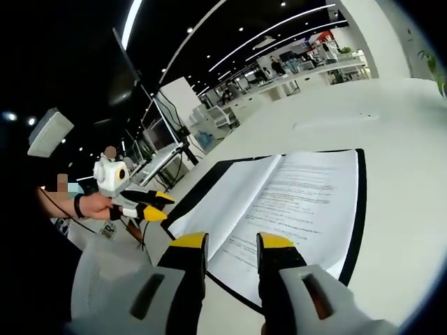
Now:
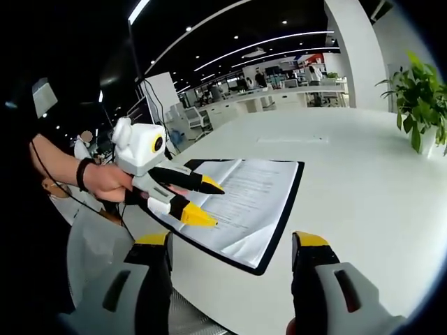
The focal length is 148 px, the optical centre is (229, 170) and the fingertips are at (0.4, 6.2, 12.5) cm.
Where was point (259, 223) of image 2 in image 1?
[326, 249]
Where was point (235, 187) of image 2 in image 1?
[280, 198]
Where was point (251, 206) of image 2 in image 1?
[309, 230]
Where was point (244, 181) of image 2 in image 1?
[290, 188]
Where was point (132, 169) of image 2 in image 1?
[109, 193]
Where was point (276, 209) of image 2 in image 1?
[347, 224]
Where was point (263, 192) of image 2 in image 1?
[322, 203]
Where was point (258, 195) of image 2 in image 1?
[316, 207]
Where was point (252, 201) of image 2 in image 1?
[308, 220]
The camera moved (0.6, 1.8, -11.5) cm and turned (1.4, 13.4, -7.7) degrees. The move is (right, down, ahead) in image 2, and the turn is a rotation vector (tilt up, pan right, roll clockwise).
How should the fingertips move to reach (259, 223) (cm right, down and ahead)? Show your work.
In image 1: (326, 249)
Lens distortion: too large to triangulate
Depth by eye ≈ 25.2 cm
Right of the camera ≈ 5.5 cm
Down from the camera ≈ 9.5 cm
Offset = (right, down, depth) - fingertips = (5.5, 9.5, 25.2) - (0.4, 6.2, 12.5) = (5.1, 3.3, 12.7) cm
Would closing now pinch that exact spot? no
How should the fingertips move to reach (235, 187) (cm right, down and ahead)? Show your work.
In image 1: (280, 198)
Lens distortion: too large to triangulate
Depth by eye ≈ 36.4 cm
Right of the camera = (x - centre x) × depth / focal length = (235 - 229) × 36.4 / 148 = 1.5 cm
Down from the camera = (y - centre y) × depth / focal length = (187 - 170) × 36.4 / 148 = 4.2 cm
Offset = (right, down, depth) - fingertips = (1.5, 4.2, 36.4) - (0.4, 6.2, 12.5) = (1.1, -2.0, 23.9) cm
Would closing now pinch that exact spot? no
